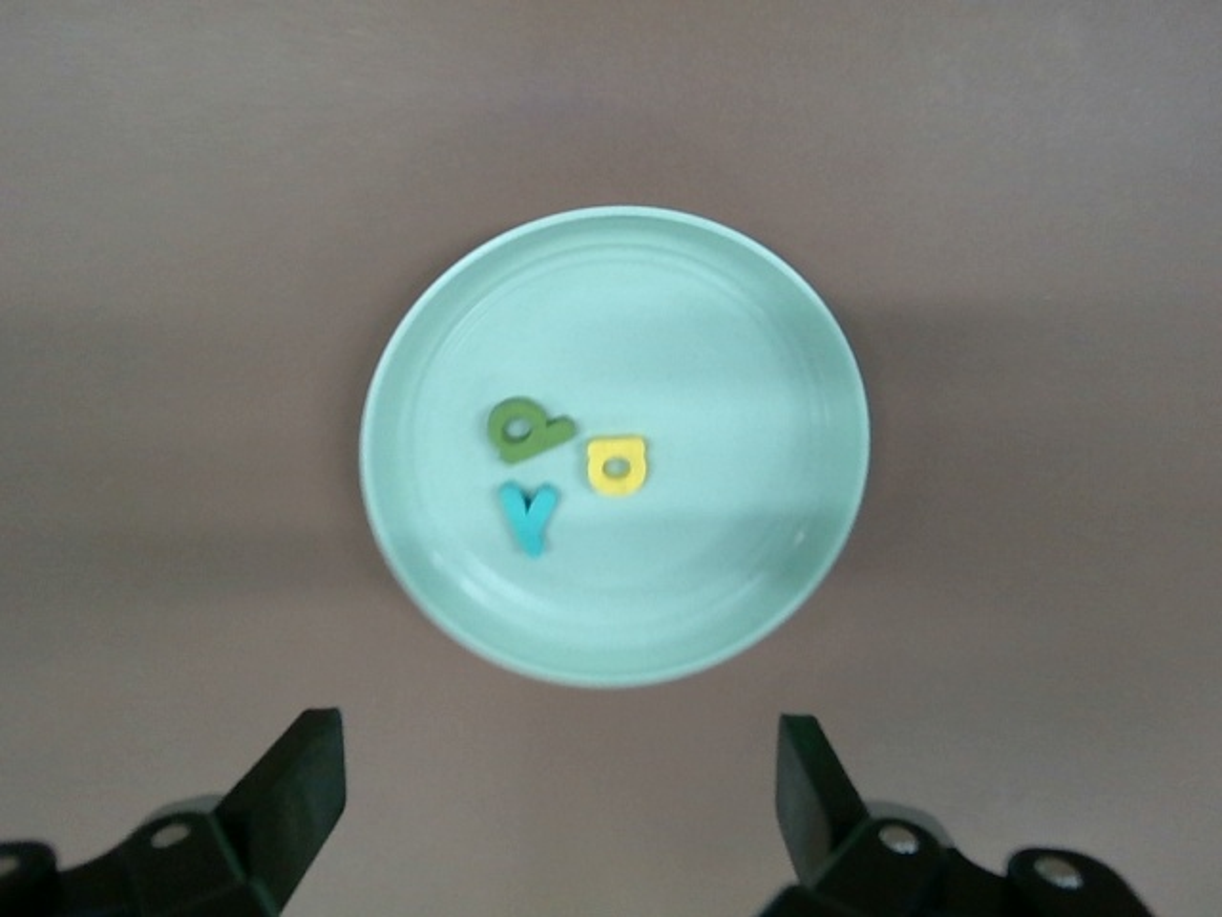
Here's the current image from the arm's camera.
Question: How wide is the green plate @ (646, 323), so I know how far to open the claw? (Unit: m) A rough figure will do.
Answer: 0.20 metres

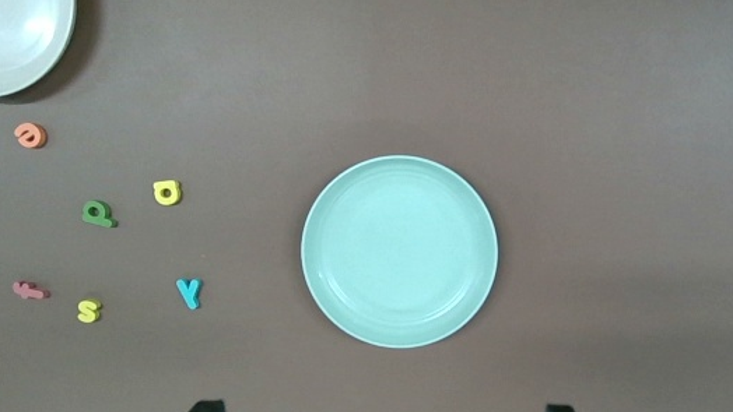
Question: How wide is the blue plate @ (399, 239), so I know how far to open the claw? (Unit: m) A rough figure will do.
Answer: 0.20 metres

